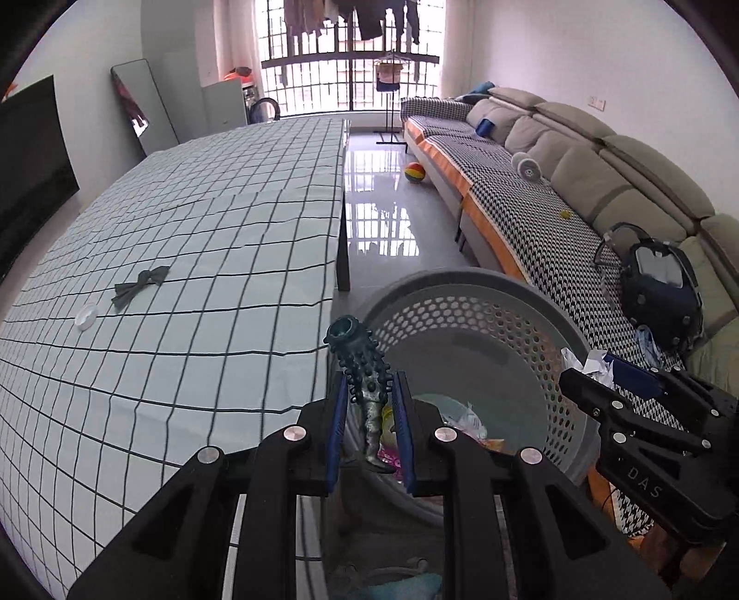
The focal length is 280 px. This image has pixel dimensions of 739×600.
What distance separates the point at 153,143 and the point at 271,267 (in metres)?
2.216

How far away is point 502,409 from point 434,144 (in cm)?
169.1

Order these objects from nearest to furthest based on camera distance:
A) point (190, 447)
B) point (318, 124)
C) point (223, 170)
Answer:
point (190, 447)
point (223, 170)
point (318, 124)

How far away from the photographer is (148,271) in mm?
252

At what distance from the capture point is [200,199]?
1.281ft

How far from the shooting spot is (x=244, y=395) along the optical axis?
179 millimetres

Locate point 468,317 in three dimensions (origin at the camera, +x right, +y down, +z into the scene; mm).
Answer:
(125, 11, 346)

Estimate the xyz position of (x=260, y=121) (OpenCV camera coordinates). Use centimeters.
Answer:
(-126.1, -216.6, 256.1)

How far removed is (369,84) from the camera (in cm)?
289.3

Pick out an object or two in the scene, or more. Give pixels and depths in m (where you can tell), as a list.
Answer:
- grey perforated basket [530, 305]: 0.290 m
- checked tablecloth [184, 259]: 0.284 m
- dark bow-shaped scrap [140, 279]: 0.246 m
- dark headset [660, 285]
- dark knobbly rubber toy [357, 365]: 0.126 m
- white lid [87, 315]

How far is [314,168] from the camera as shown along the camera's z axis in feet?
1.459

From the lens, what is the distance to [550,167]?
1.209 m

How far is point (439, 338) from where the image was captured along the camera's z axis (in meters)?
0.373

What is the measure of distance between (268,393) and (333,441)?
0.397ft

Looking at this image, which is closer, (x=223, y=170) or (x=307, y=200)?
(x=307, y=200)

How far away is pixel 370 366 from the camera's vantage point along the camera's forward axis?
0.408 ft

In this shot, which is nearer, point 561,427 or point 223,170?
point 561,427

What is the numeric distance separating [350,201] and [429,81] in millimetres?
2709
